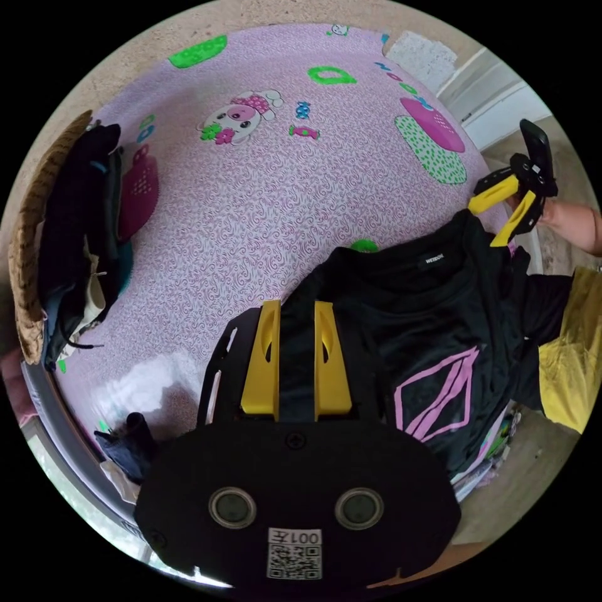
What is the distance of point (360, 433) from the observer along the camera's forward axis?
1.89 inches

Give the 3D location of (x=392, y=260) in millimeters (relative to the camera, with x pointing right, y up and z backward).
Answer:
(93, 49, -167)

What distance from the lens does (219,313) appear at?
0.595 feet

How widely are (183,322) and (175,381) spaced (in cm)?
9.1

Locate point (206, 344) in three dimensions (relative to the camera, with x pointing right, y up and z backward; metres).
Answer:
(-0.114, -0.044, -0.185)

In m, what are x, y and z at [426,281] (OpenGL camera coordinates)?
(0.145, 0.030, -0.177)

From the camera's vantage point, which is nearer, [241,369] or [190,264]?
[241,369]

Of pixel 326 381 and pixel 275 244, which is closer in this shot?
pixel 326 381

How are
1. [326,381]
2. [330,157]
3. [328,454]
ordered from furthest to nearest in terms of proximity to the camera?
[330,157], [326,381], [328,454]

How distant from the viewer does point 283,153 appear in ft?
0.53

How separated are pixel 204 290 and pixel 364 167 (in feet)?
0.78

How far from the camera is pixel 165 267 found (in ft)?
0.57

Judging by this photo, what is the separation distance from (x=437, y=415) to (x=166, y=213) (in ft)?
1.64

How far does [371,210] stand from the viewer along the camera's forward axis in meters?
0.17

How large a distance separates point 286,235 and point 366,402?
0.541 feet

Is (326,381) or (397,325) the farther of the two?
(397,325)

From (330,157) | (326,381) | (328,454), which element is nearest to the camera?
(328,454)

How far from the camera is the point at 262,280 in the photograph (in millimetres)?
179

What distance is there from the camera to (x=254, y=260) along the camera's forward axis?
176 millimetres

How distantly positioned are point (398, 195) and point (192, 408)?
395 mm

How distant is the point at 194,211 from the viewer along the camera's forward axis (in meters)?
0.17

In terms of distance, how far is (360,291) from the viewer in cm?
17.4

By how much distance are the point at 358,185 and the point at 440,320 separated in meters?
0.19
